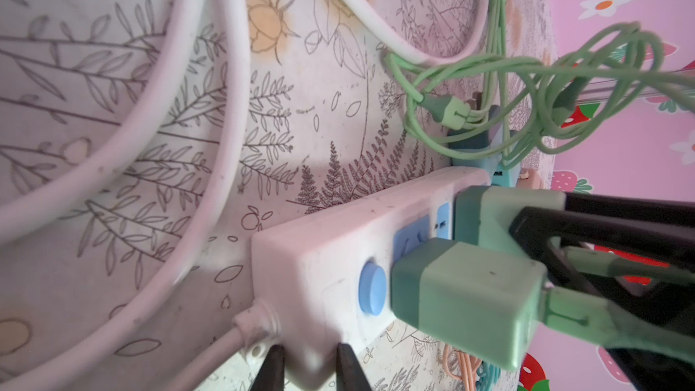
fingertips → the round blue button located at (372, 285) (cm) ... 3.0
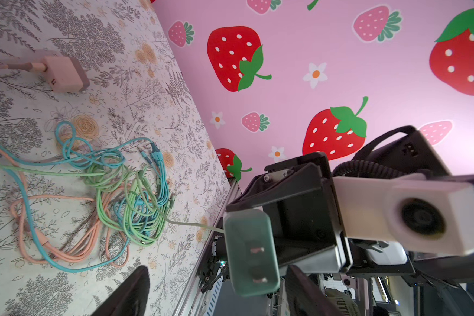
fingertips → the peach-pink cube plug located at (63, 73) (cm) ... 33.2
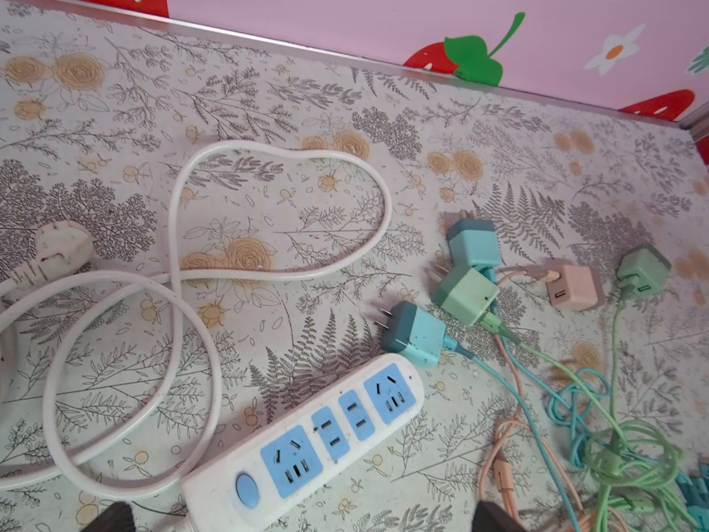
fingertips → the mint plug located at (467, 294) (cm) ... 26.8
